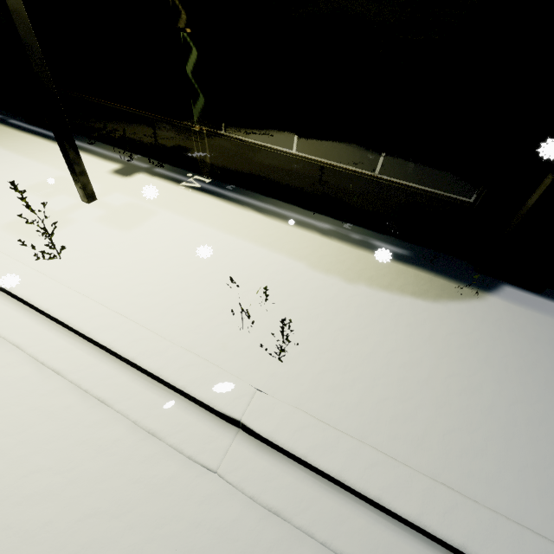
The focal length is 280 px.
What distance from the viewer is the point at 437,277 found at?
4.33 m

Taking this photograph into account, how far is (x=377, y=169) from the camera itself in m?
4.54

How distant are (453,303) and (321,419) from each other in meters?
2.64

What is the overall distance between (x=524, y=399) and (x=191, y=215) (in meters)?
5.17

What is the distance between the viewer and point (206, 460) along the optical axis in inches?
97.3

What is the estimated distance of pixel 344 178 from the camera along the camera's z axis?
4781 millimetres

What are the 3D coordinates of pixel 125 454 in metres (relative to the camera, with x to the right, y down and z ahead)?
(-1.36, 1.60, 2.50)

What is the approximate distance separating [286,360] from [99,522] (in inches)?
78.4

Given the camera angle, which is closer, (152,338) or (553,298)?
(152,338)

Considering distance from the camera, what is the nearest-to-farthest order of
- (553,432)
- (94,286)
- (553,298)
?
1. (553,432)
2. (94,286)
3. (553,298)

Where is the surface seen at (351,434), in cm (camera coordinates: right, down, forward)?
(68, 146, 256)

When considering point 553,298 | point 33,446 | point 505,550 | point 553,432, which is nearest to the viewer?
point 505,550

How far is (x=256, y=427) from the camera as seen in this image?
2.51 m

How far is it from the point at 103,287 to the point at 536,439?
16.4 feet

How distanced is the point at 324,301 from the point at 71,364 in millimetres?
2997

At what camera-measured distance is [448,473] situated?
241 centimetres

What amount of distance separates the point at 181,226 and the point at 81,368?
8.26 ft

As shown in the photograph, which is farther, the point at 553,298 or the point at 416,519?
the point at 553,298

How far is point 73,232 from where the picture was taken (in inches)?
168

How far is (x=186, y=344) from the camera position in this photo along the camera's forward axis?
3.06m

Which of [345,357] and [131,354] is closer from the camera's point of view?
[131,354]

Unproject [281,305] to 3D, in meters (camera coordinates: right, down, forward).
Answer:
(0.06, 0.37, 3.61)

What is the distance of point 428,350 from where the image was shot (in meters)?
3.33
